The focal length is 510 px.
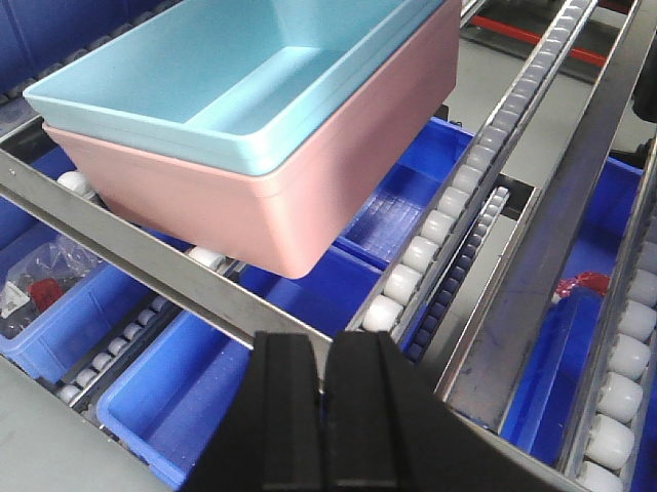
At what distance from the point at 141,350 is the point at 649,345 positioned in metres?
0.826

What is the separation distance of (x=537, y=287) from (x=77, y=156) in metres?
0.372

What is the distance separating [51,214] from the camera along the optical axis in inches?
20.27

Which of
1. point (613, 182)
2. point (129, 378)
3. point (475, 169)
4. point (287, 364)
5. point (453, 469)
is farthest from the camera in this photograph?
point (613, 182)

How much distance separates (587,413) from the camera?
317 mm

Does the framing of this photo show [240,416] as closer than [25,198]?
Yes

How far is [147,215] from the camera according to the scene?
43.5 cm

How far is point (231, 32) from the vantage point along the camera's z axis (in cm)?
53.3

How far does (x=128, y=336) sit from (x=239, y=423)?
38.44 inches

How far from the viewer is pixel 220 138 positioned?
0.296m

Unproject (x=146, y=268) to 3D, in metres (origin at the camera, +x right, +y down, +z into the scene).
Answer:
(-0.156, 0.034, 0.437)

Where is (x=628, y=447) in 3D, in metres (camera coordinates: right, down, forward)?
(0.179, 0.131, 0.304)

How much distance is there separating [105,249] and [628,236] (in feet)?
1.519

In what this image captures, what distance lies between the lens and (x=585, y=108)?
0.537 m

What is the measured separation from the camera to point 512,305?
34.9cm

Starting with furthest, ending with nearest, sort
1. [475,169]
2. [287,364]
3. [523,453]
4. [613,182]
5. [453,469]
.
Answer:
[613,182], [475,169], [523,453], [287,364], [453,469]

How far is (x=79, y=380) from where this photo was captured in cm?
95.8

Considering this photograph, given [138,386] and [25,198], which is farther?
[138,386]

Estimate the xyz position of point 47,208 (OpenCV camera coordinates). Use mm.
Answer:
(-279, -20, 510)

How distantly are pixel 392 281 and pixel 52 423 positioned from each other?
1.079 metres

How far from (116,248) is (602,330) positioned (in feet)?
1.307

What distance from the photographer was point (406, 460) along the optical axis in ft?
0.235

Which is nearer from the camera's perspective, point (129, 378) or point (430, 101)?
point (430, 101)
